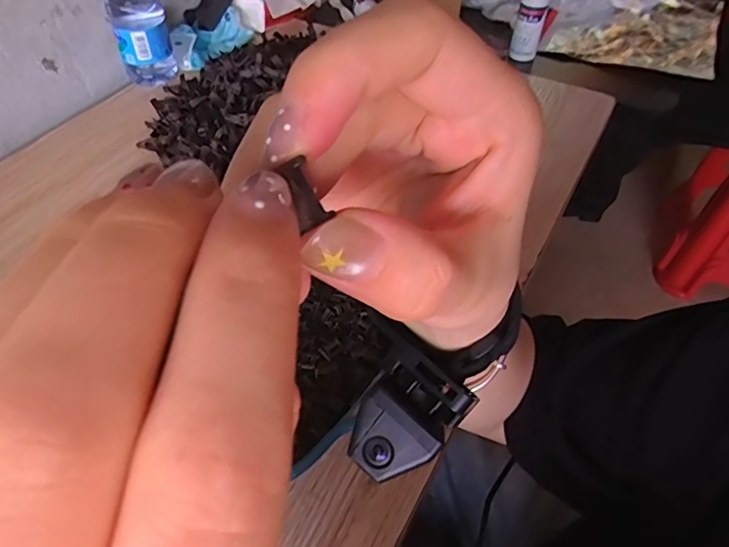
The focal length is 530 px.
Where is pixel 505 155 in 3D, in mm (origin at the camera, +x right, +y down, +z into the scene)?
(33, -28, 124)

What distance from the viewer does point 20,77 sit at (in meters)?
0.612

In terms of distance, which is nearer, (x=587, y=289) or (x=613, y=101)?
(x=613, y=101)

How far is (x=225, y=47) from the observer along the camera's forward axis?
31.13 inches

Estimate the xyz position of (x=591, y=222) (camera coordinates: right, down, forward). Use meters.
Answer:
(0.669, -0.154, 1.587)

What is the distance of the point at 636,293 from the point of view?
1.460m

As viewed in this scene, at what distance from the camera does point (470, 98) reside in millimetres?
111

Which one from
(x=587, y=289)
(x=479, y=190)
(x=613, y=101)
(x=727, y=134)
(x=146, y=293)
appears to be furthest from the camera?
(x=587, y=289)

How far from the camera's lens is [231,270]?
62mm

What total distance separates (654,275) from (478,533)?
3.928 feet

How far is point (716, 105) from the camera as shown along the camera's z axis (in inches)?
41.46

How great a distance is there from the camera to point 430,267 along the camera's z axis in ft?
0.317

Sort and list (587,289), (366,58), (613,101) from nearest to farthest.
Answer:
(366,58), (613,101), (587,289)

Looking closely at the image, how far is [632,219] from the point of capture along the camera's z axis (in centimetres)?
165.2

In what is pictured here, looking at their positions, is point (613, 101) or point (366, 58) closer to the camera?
point (366, 58)

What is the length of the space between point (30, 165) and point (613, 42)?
0.849 m

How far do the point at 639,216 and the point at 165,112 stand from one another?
147.5 cm

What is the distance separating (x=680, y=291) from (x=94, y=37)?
145.3cm

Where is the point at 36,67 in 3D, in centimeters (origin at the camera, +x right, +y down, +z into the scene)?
(-40.9, -25.6, 62.4)

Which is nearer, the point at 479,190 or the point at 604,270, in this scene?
the point at 479,190

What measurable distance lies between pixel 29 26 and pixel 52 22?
0.029 meters

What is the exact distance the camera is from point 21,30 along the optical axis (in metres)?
0.592

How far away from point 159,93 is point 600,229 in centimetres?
133.1
